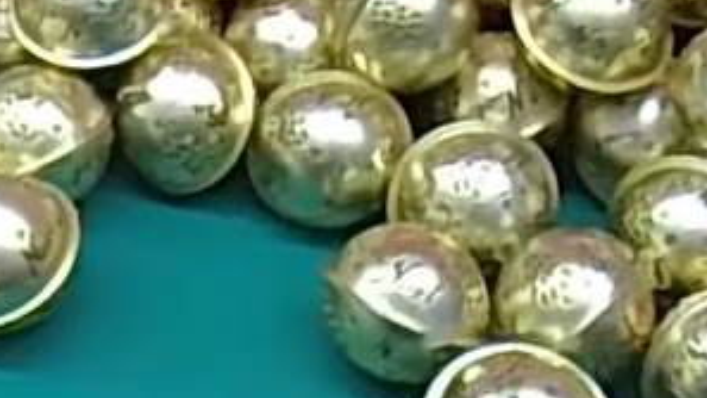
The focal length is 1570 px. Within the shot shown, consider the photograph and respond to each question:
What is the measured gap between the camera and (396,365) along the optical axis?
1.811 feet

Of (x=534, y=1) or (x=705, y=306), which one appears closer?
(x=705, y=306)

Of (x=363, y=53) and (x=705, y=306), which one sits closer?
(x=705, y=306)

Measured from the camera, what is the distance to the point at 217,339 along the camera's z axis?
0.58 meters

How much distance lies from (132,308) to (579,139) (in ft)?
0.66

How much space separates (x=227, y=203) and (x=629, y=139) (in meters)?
0.16

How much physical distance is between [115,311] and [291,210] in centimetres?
8.1

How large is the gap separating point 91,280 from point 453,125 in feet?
0.50

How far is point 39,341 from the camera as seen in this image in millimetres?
573

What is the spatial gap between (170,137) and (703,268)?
20.7 centimetres

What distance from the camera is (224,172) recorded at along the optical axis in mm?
619

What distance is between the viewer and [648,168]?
618 mm

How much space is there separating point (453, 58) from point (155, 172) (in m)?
0.13

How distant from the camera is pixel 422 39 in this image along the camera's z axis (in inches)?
24.41

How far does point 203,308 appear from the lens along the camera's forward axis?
1.940ft

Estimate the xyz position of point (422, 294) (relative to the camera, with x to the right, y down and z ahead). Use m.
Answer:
(0.024, 0.033, 0.549)

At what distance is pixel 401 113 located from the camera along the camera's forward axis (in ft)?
2.04

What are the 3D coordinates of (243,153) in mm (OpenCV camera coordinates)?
(-44, -18, 626)

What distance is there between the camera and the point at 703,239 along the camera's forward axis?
0.59 m

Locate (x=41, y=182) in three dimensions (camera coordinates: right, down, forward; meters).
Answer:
(-0.114, -0.006, 0.565)
